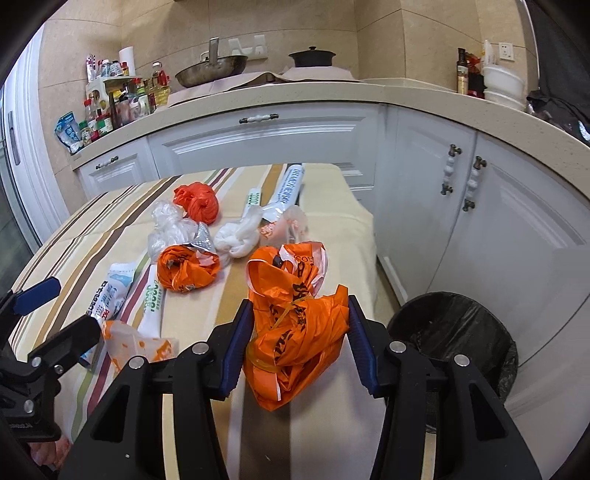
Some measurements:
Tell me if the surface at (299, 197) is beyond 19 cm from the camera. yep
Check whether the crumpled orange plastic bag @ (295, 329) lies at a greater depth than the black liner @ (457, 343). nope
what is distance of the surface at (287, 307) to the camera
(in cm) 9 cm
